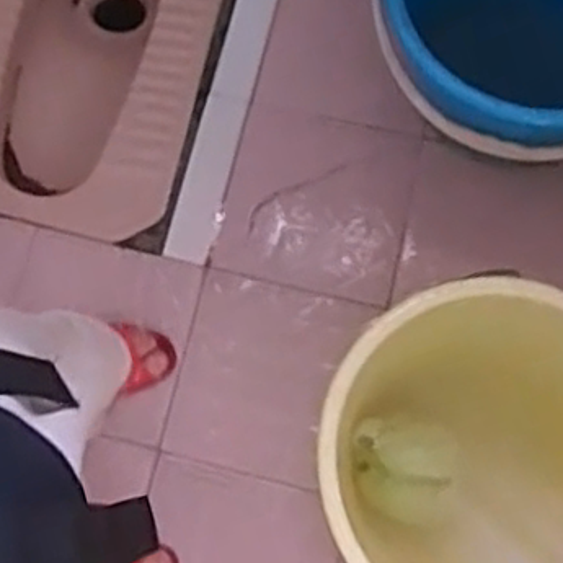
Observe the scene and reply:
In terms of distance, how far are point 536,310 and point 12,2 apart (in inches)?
35.60

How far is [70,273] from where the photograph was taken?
1.345 metres

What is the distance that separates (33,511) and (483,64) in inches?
46.55

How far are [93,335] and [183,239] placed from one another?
1.659 feet

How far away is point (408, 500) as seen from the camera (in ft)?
3.735

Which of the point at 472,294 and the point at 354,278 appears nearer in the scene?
the point at 472,294

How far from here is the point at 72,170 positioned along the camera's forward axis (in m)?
1.522

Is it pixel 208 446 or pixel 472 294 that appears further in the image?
pixel 208 446

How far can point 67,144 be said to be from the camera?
4.983 ft

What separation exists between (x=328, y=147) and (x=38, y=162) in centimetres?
46.1

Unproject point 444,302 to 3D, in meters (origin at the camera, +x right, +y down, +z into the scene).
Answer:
(0.158, 0.019, 1.002)

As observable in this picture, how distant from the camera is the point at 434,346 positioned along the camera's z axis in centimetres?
103.3

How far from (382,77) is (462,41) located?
0.142 meters

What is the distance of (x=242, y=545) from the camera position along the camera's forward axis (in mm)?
1276

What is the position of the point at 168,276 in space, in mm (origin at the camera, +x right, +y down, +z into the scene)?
(-151, -7, 1347)

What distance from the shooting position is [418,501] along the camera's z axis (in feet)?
3.730

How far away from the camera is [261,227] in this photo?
1.362 meters

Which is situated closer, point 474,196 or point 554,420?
point 554,420

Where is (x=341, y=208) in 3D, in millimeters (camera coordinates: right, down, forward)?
(81, -100, 1357)

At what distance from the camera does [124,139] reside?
54.11 inches

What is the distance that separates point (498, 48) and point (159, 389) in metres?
0.668
